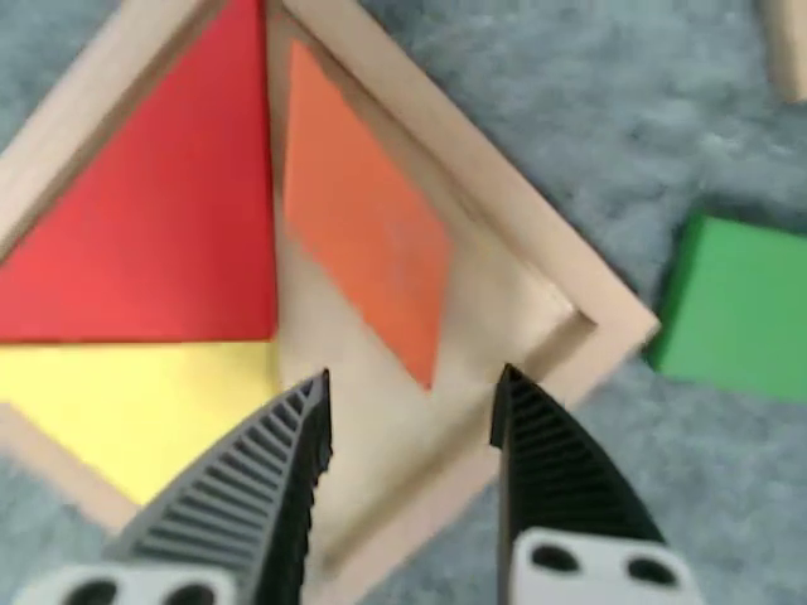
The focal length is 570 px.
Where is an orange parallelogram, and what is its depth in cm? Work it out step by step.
Pixel: (367, 240)
Edge pixels: (311, 254), (408, 177)
Apparent size = sqrt((408 - 311)^2 + (254 - 177)^2) = 124 px
Real size ≈ 2.5 cm
Depth = focal length * real size / apparent size = 570 * 2.5 / 124 = 11.5 cm
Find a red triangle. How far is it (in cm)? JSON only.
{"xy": [165, 214], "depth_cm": 11.5}
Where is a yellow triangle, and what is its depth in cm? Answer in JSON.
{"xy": [140, 403], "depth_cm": 12.5}
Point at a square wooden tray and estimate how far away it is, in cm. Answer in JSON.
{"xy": [505, 189], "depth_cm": 11.6}
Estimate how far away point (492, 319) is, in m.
0.129
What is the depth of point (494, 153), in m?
0.115
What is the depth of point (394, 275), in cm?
11.8
